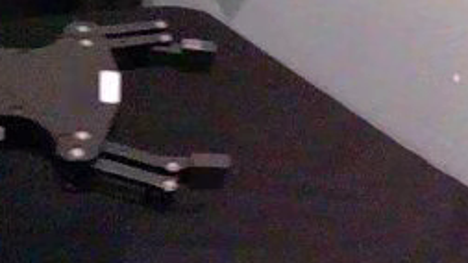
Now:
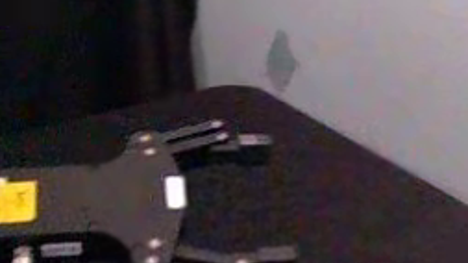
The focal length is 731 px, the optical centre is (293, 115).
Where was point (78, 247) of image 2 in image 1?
[0, 131]
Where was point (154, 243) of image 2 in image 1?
[82, 136]
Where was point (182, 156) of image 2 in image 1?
[120, 52]
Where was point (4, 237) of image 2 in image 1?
out of view
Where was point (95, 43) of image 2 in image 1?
out of view
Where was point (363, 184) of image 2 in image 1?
[302, 116]
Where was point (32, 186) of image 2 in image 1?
out of view
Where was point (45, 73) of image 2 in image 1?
out of view
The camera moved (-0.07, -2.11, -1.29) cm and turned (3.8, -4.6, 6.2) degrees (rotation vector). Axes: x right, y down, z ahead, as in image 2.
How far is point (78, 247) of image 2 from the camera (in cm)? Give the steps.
In image 1: (0, 131)
Lens distortion: small
Corrected for the turn = (0, 131) rotated by (-3.8, 4.6, -6.2) degrees = (71, 206)
Disparity in y = 206 - 247 = -41 px
Pixels from centre = 206 - 115 = 91 px
Depth = (focal length * move down - pixels from centre * move ahead) / disparity = (731 * (-2.11) - 91 * (-1.29)) / (-41) = (-1542.41 - (-117.39)) / (-41) = -1425.02 / (-41) = 34.8 cm
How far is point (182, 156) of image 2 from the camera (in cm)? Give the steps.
In image 1: (120, 52)
Lens distortion: small
Corrected for the turn = (120, 52) rotated by (-3.8, 4.6, -6.2) degrees = (178, 117)
Disparity in y = 117 - 156 = -39 px
Pixels from centre = 117 - 115 = 2 px
Depth = (focal length * move down - pixels from centre * move ahead) / disparity = (731 * (-2.11) - 2 * (-1.29)) / (-39) = (-1542.41 - (-2.58)) / (-39) = -1539.83 / (-39) = 39.5 cm
